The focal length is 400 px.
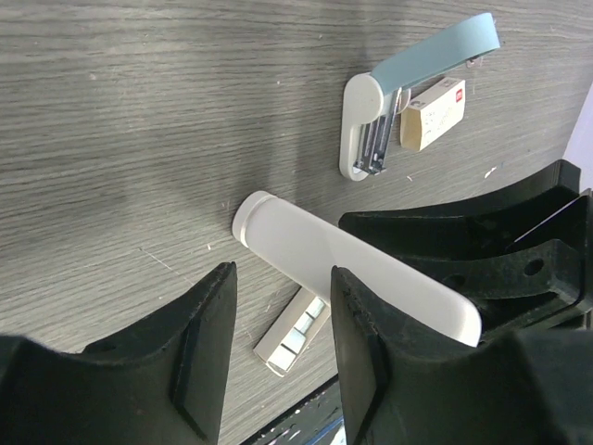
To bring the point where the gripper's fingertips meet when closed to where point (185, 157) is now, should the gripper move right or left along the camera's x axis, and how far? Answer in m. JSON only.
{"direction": "left", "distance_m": 0.041}

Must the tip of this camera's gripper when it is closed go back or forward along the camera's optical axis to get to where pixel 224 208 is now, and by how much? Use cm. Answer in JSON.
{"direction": "forward", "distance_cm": 4.4}

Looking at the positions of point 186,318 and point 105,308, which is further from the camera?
point 105,308

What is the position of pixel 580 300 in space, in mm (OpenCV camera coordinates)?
(97, 27, 137)

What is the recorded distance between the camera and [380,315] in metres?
0.095

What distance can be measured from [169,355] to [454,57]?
0.166 meters

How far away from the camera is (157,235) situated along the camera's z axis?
173 millimetres

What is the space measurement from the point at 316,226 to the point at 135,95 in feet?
0.281

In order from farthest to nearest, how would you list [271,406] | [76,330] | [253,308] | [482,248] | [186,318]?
[271,406], [253,308], [482,248], [76,330], [186,318]

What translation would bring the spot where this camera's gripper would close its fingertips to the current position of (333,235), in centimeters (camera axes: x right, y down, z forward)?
(2.0, -1.4, 1.5)

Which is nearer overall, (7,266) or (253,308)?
(7,266)

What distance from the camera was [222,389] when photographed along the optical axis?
12.0 centimetres

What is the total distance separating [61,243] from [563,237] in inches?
7.79

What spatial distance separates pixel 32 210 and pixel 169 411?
0.104 meters

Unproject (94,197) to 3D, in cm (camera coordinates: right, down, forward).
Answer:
(-7.6, -0.9, 14.8)

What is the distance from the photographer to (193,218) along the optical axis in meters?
0.183

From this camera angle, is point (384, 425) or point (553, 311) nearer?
point (384, 425)

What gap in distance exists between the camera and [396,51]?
238 mm

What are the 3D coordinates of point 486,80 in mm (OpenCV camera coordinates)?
(159, -119, 336)

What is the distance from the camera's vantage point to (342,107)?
0.224m

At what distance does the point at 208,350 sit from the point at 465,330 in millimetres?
85

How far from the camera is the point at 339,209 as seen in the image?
0.261m

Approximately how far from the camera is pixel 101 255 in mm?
159

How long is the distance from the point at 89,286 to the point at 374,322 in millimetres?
124

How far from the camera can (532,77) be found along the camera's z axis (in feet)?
1.326

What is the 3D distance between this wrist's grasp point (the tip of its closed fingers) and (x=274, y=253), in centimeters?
2.6

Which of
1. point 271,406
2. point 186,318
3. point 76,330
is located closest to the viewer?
point 186,318
